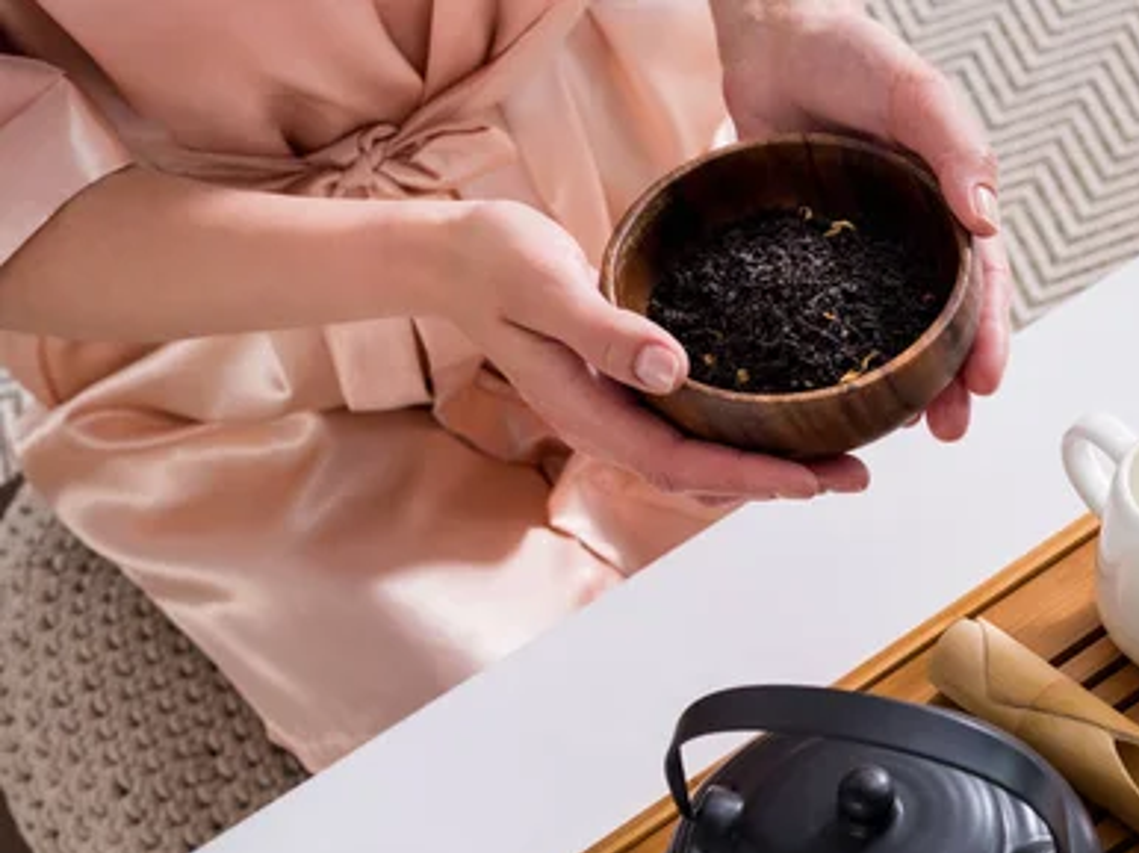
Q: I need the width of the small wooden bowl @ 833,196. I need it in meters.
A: 0.124 m
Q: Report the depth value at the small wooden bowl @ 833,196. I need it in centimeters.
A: 122.1 cm
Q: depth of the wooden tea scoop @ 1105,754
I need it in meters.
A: 1.151 m
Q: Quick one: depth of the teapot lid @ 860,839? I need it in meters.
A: 1.049 m
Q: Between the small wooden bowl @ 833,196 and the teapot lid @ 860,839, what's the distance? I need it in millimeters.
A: 279 mm
